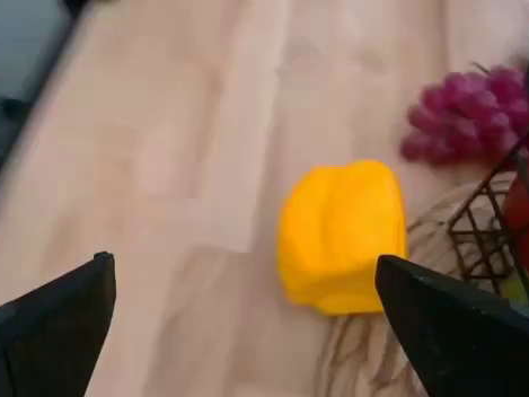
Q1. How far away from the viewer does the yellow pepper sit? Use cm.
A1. 18.4 centimetres

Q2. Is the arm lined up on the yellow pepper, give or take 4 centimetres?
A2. no

